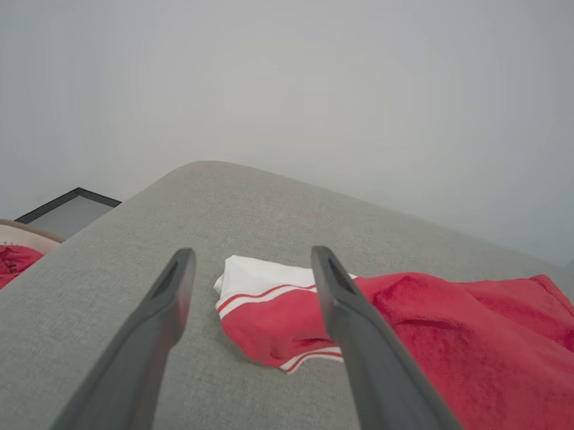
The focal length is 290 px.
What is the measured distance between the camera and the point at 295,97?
24.91 inches

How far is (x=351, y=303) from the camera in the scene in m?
0.079

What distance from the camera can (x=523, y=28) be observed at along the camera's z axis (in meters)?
0.516

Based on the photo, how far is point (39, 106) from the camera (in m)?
0.661

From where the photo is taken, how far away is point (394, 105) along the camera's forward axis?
0.615 metres

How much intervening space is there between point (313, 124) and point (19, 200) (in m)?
0.779

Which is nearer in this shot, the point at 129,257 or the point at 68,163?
the point at 129,257

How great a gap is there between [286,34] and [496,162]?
50.7cm

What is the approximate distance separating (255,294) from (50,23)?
0.821 m

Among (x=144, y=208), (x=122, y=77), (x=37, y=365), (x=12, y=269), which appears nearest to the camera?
(x=37, y=365)

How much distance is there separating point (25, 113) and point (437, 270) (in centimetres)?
90.5

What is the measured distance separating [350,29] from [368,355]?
62.5cm

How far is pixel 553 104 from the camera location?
57.2 cm

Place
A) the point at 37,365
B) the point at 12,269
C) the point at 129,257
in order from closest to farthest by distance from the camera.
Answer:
the point at 37,365
the point at 129,257
the point at 12,269

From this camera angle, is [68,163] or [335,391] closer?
[335,391]

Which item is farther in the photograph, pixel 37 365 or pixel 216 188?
pixel 216 188

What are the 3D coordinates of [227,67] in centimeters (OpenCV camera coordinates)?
(-13.0, -32.3, 62.0)

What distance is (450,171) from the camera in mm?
669

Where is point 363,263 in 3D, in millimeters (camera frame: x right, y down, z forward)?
(86, 55, 348)

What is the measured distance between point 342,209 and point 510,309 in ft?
0.717

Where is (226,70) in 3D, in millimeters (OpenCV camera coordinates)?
(-133, -317, 624)

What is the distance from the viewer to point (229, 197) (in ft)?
1.356

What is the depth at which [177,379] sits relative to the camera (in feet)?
0.694
